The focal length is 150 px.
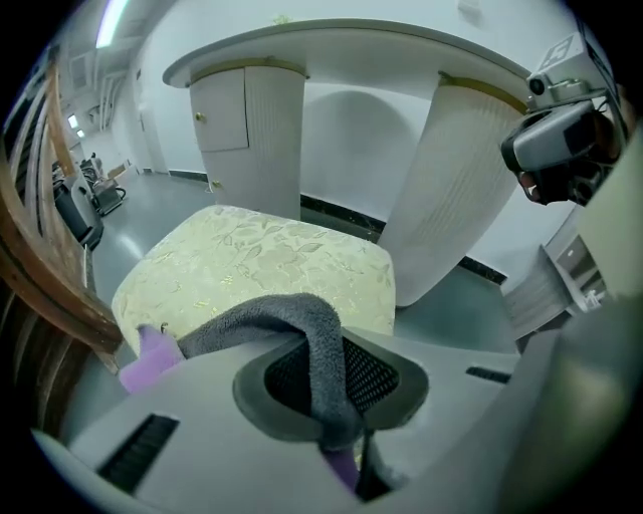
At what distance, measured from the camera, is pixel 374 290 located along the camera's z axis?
146mm

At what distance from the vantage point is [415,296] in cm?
51.1

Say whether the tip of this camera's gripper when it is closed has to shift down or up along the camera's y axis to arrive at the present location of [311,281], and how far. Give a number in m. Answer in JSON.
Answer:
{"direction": "up", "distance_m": 0.026}

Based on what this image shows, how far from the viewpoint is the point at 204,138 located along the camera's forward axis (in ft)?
1.012

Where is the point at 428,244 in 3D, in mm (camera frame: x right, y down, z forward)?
(287, -26, 369)

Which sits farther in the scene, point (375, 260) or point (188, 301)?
point (375, 260)

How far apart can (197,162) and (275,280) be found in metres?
1.842

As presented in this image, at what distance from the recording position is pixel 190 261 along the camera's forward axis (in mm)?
140

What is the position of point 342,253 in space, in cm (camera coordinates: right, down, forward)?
(2.1, 0.0, 17.4)

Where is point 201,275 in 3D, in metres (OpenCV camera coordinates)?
(-0.128, 0.023, 0.131)

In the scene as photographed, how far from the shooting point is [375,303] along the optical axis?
13.7 cm

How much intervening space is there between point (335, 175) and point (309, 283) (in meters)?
0.811

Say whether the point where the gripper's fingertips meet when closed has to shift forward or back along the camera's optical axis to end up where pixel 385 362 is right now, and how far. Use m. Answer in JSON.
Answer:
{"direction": "back", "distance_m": 0.050}

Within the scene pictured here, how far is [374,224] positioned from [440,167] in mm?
637

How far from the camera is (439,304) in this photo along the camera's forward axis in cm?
61.2

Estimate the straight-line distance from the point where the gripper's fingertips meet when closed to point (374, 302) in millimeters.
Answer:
49

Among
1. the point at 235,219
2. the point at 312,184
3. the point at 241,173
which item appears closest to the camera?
the point at 235,219

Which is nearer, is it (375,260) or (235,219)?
(375,260)

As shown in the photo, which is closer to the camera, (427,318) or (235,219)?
(235,219)

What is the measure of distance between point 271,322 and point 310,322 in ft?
0.086

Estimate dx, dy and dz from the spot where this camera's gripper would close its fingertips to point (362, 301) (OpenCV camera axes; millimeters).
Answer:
(28, -8, 26)

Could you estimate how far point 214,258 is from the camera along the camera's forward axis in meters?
0.148

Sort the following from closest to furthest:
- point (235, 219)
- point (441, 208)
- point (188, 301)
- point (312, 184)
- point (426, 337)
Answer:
point (188, 301) < point (235, 219) < point (441, 208) < point (426, 337) < point (312, 184)

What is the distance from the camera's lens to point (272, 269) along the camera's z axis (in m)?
0.148

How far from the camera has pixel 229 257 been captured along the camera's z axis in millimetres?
152

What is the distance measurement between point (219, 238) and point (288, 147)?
1.439ft

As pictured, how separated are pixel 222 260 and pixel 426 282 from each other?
55.2cm
